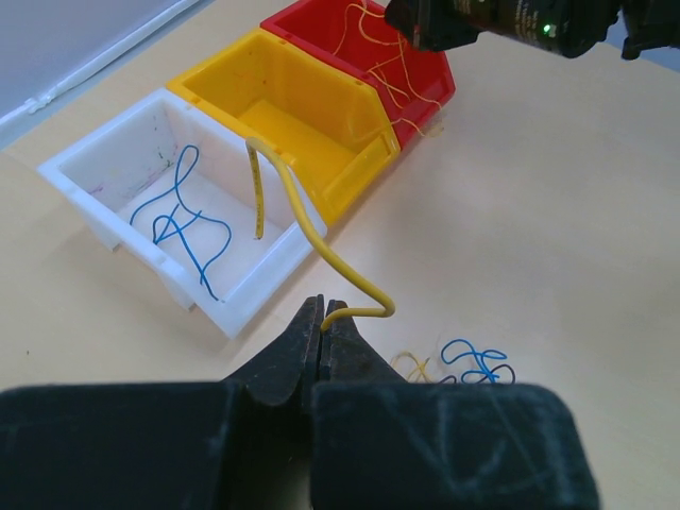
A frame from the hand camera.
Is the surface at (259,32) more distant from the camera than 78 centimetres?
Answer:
no
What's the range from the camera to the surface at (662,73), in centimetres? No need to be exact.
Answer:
The surface at (662,73) sits about 56 centimetres away.
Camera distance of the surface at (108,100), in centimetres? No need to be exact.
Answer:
43 centimetres from the camera.
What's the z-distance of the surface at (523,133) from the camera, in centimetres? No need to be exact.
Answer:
The surface at (523,133) sits about 47 centimetres away.
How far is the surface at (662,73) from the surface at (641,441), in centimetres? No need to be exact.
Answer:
It comes to 51 centimetres.
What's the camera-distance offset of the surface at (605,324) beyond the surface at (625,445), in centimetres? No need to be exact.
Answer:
Roughly 5 centimetres.
